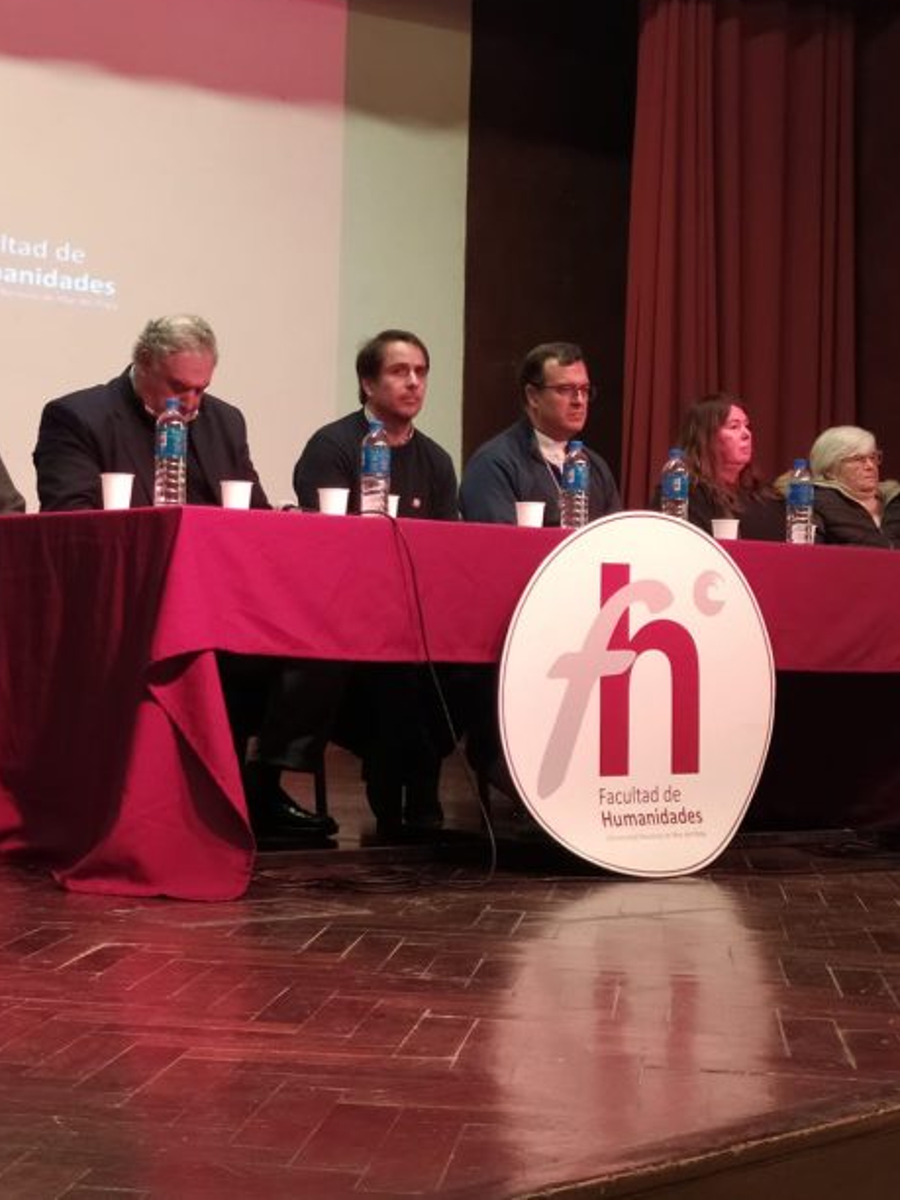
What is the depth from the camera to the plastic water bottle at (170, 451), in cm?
414.5
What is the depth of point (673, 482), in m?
4.527
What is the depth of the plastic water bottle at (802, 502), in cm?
463.7
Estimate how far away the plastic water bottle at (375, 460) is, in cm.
432.4
